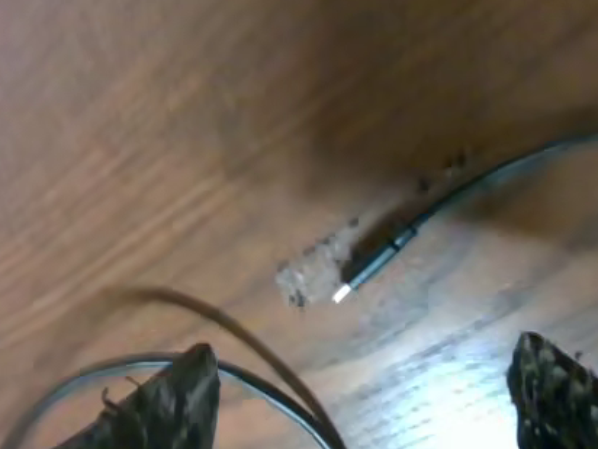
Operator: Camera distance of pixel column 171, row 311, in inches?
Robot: Maybe 6.9 inches.
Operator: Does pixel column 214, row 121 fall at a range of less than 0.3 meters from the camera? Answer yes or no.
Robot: yes
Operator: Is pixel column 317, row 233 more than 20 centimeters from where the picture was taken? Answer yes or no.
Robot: no
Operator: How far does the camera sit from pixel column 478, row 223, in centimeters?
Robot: About 13.3 centimeters from the camera.
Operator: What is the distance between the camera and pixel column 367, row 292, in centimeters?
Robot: 14.8 centimeters from the camera.
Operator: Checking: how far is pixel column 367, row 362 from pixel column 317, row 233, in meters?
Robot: About 0.045 meters.
